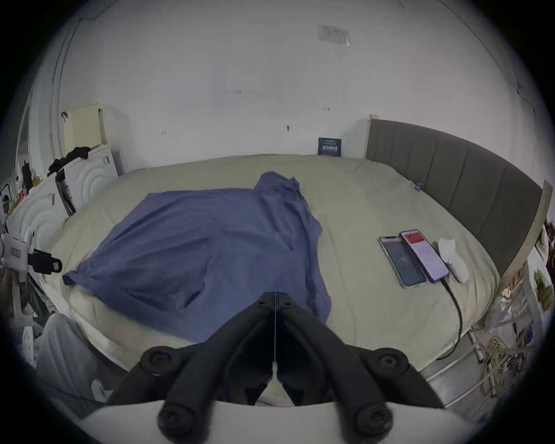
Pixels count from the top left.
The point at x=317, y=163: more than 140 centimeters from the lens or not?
No
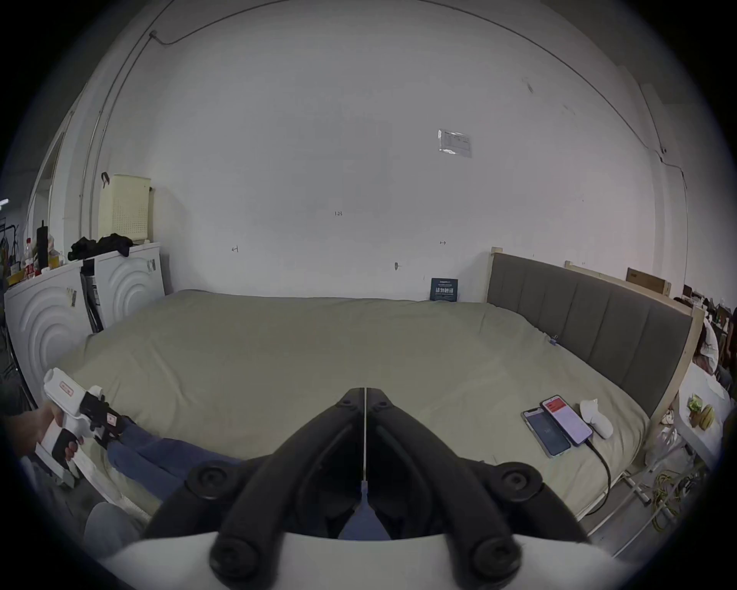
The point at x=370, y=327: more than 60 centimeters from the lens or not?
Yes
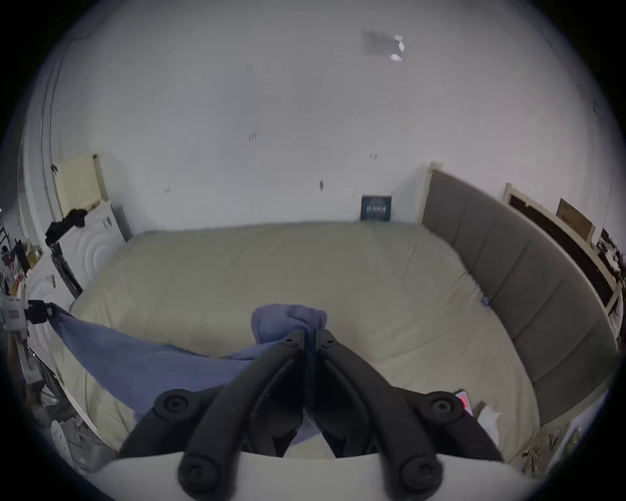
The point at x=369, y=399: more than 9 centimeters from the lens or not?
No
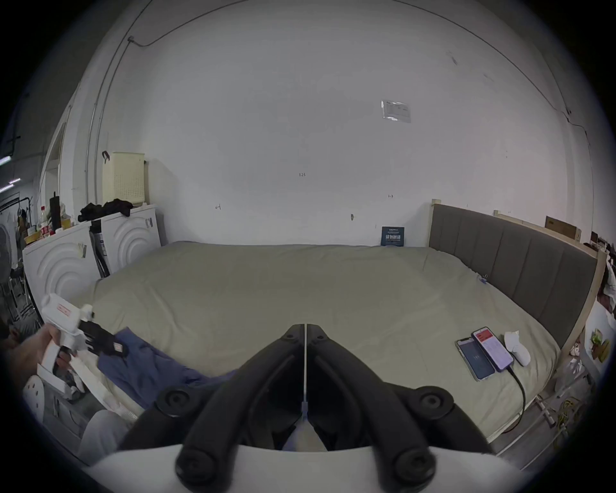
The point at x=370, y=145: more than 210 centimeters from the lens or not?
No
